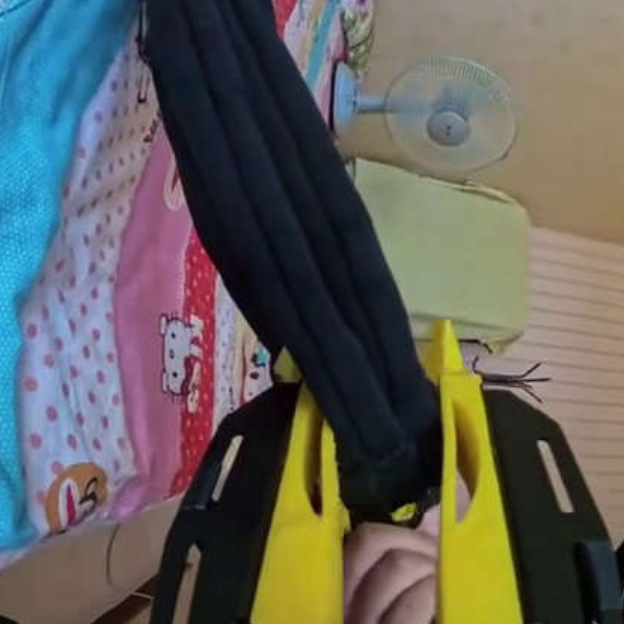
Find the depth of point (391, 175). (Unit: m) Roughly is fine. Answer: 2.70
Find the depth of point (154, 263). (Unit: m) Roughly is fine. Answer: 0.44
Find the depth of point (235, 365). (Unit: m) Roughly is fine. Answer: 0.72
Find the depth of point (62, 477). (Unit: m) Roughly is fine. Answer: 0.27
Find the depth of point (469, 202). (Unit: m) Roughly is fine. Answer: 2.74
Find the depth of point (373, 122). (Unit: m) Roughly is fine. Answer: 2.34
